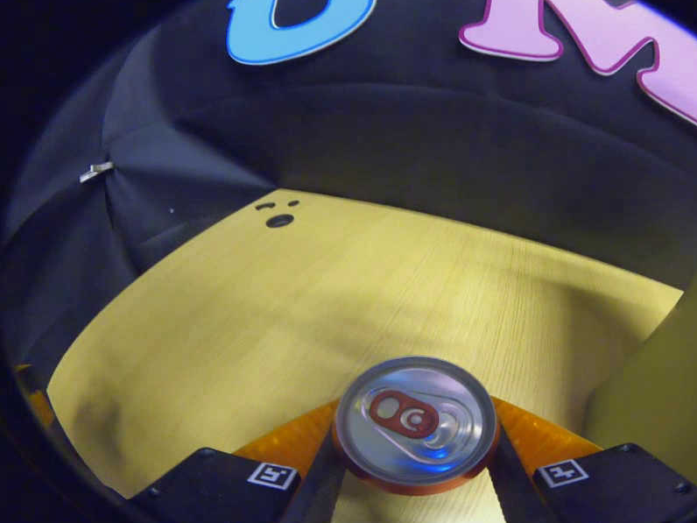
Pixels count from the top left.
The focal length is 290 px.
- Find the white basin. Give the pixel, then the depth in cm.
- I can't see the white basin here.
- how far away is point (605, 357) from the camera in this shot
Tell me briefly.
- Around 19.6 cm.
- How far is the round aluminium pop can from where the picture was taken? Answer in a sentence.
- I'd estimate 8.6 cm.
